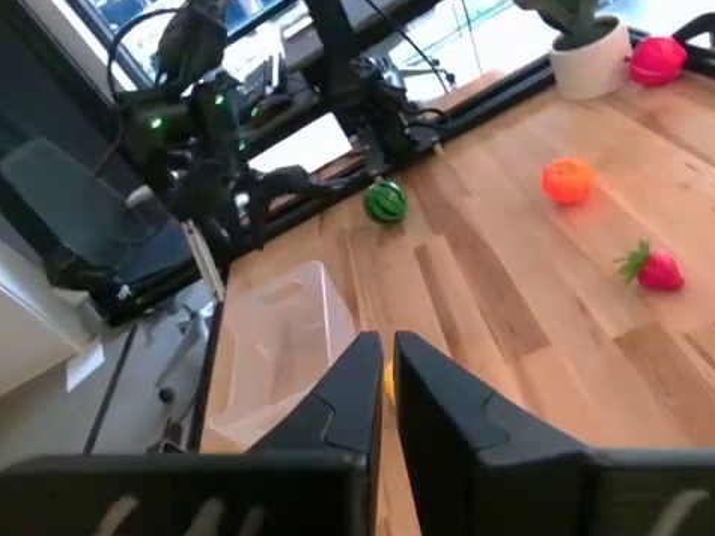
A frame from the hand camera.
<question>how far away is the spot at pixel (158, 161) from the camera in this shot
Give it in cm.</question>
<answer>Approximately 54.7 centimeters.</answer>
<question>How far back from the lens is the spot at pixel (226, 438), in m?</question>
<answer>Roughly 0.549 meters from the viewpoint.</answer>
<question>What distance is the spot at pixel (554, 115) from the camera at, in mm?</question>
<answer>Estimated at 706 millimeters.</answer>
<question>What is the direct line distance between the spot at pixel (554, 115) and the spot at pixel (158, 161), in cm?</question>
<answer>My estimate is 54.0 centimeters.</answer>
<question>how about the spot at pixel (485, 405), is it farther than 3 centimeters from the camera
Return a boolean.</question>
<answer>True</answer>
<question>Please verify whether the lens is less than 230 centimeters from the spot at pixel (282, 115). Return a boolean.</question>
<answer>True</answer>
